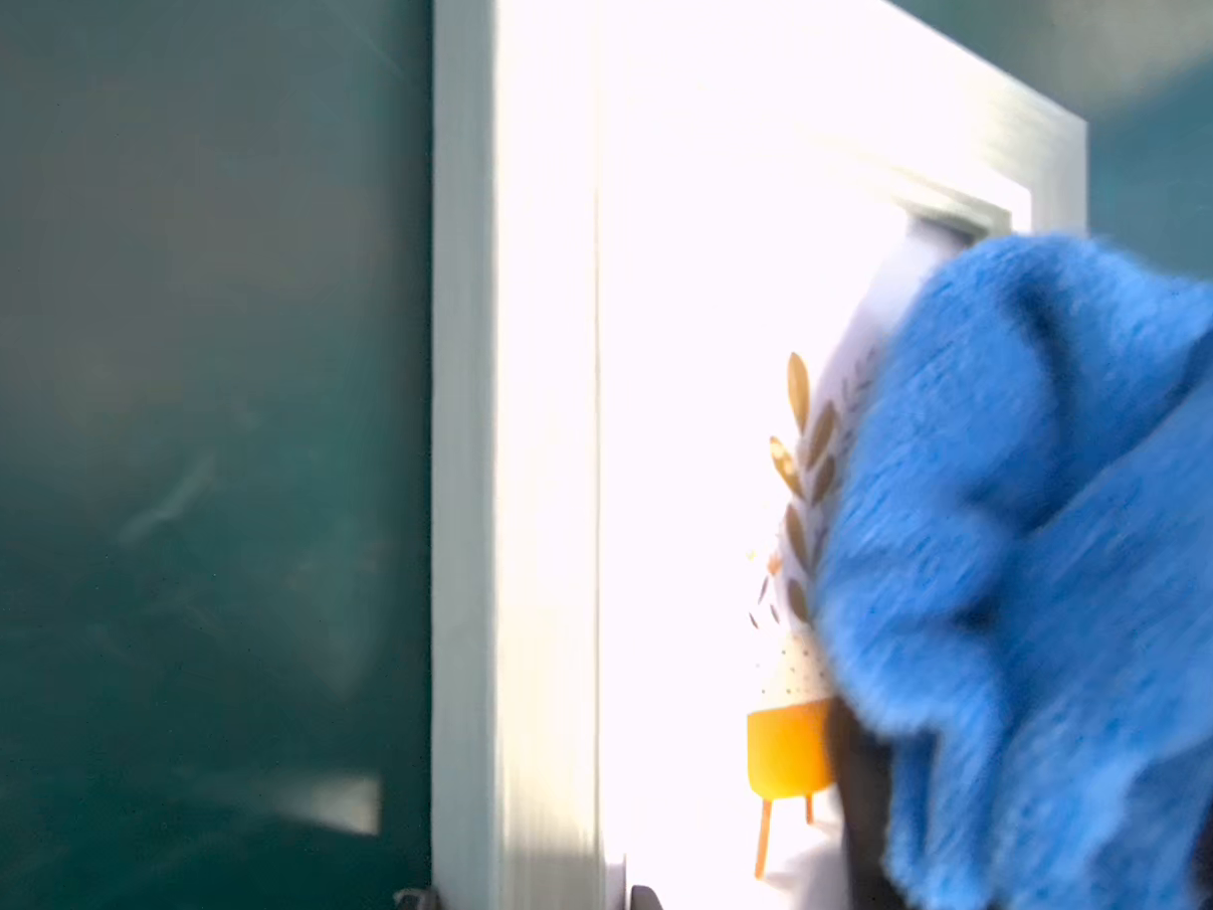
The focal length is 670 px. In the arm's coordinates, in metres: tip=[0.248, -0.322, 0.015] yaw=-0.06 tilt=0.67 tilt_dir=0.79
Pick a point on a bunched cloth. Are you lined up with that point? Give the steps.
Bunched cloth: at (1076, 546)
Where the gripper would land if lowered vertically: (529, 871)
Gap right in the picture: about 0.065 m
Gap up in the picture: about 0.043 m
Picture right, in the arm's axes = (cos(yaw), sin(yaw)) = (cos(-0.06), sin(-0.06)) = (0.998, -0.060)
Picture up, in the arm's axes = (-sin(yaw), cos(yaw)) = (0.060, 0.998)
Move = gap right * picture right + gap up * picture up = 0.065 * (0.998, -0.060) + 0.043 * (0.060, 0.998) = (0.067, 0.039) m
Target = tip + move = (0.248, -0.322) + (0.067, 0.039) = (0.315, -0.283) m
Distance to move = sqrt(0.067^2 + 0.039^2) = 0.078 m
Lined up (within 0.02 m)? 0.078 >= 0.02, so no
